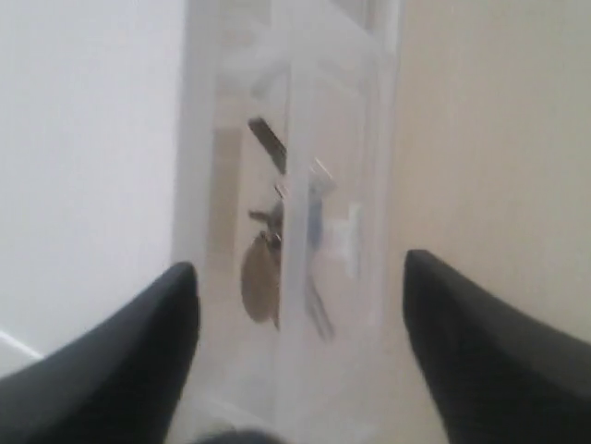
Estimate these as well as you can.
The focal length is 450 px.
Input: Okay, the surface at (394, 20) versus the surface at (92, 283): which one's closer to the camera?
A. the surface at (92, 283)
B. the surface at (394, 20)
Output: A
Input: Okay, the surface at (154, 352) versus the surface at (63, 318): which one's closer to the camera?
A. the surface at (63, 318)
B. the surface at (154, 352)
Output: B
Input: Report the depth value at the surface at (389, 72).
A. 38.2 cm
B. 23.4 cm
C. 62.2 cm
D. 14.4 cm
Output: A
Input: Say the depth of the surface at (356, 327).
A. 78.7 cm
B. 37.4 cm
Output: B
